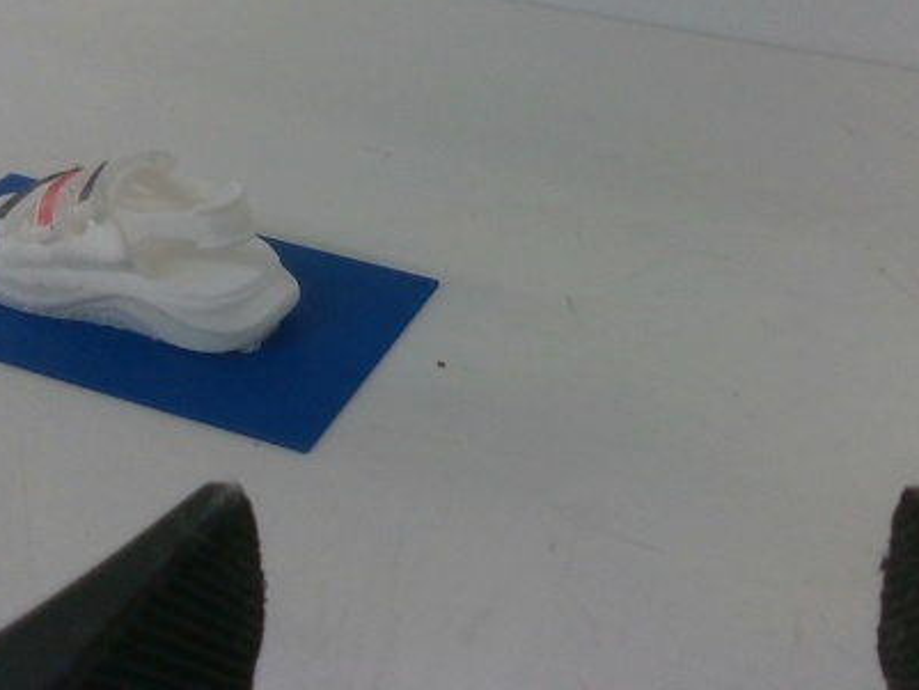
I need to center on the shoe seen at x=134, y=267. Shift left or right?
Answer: It's left for the shoe seen at x=134, y=267.
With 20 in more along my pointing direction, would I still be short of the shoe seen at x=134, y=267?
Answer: no
